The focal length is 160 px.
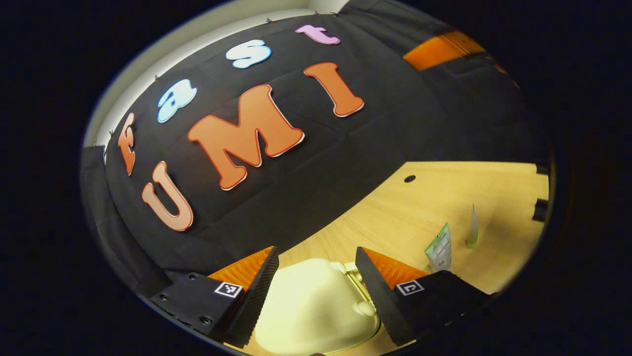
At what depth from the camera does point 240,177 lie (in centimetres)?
51.5

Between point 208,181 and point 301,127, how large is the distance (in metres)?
0.41

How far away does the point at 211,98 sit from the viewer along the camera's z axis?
1.348 ft

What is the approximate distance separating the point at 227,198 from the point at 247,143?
234 mm

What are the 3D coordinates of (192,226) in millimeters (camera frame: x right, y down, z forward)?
(-519, 216, 494)

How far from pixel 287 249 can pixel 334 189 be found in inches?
14.74

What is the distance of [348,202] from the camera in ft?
2.16

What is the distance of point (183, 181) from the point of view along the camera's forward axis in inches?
17.77

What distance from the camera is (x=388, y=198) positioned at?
0.59m

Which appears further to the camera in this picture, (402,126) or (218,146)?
(402,126)

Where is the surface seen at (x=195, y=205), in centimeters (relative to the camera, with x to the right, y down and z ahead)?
(-47.0, 10.8, 48.4)

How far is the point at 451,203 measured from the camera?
13.63 inches

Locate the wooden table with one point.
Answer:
(444,193)

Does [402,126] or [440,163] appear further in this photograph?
[402,126]

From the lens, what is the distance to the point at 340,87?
0.52 metres

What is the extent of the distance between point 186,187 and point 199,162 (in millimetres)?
131

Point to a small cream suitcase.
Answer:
(311, 309)

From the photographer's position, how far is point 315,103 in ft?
1.75

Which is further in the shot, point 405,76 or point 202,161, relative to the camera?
point 405,76
